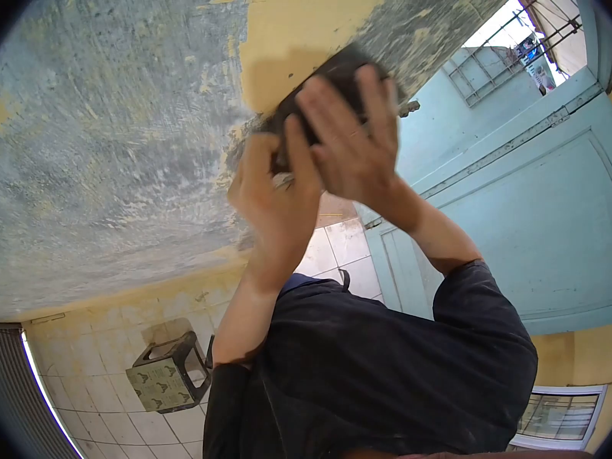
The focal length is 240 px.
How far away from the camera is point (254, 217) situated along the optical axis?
198mm

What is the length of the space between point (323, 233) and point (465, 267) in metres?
1.336

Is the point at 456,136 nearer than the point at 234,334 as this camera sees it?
No

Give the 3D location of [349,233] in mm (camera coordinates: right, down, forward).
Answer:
(322, 32, 1718)

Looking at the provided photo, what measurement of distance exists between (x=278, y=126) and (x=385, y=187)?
142mm

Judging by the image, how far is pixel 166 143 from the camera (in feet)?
0.568

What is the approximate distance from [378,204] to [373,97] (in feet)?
0.457

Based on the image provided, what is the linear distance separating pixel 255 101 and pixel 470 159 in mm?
1080

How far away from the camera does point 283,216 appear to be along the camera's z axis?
0.202m

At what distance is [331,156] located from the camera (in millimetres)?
214

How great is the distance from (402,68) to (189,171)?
0.245 meters

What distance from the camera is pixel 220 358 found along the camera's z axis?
300mm

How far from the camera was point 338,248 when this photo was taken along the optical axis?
166.8 cm

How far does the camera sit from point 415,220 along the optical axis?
0.993 ft

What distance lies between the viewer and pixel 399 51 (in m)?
0.145

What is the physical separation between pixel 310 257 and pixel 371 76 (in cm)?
147.4

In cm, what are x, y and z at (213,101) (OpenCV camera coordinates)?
(-7.2, -9.9, 15.3)

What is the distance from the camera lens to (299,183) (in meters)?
0.203

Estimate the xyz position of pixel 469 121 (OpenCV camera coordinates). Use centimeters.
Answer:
(81.2, -54.0, 87.1)
